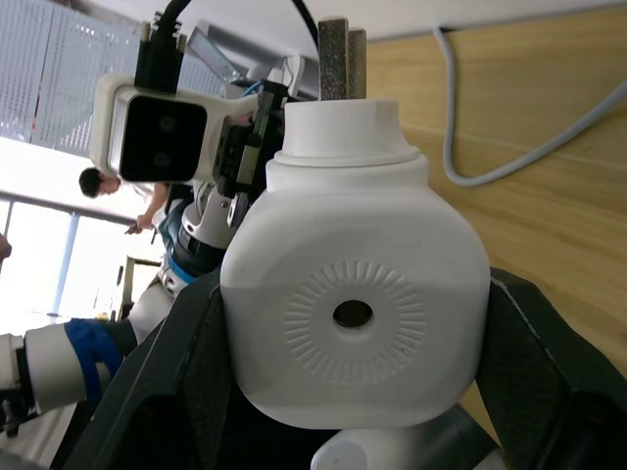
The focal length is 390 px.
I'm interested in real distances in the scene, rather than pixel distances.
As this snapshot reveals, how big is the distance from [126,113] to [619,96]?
0.29m

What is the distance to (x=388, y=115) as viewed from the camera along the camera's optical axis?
0.252ft

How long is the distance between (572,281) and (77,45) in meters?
1.46

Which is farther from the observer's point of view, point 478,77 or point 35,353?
point 478,77

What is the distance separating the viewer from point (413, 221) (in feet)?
0.24

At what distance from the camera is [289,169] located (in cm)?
8.0

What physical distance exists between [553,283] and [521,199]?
0.07 metres

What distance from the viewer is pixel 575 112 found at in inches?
10.52

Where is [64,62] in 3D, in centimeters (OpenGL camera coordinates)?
(-79.5, 56.5, -120.3)

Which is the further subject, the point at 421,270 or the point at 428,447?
the point at 428,447

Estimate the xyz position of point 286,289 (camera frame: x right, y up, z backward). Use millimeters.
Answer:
(-5, -11, -78)

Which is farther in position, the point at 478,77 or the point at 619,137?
the point at 478,77

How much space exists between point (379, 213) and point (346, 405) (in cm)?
4.5

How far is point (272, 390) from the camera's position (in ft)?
0.28

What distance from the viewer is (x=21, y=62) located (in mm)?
1167

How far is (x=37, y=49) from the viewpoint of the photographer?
1.16 m

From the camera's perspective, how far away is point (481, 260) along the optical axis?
3.05 inches

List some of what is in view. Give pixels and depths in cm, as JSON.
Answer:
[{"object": "heater", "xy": [354, 313], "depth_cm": 8.5}]
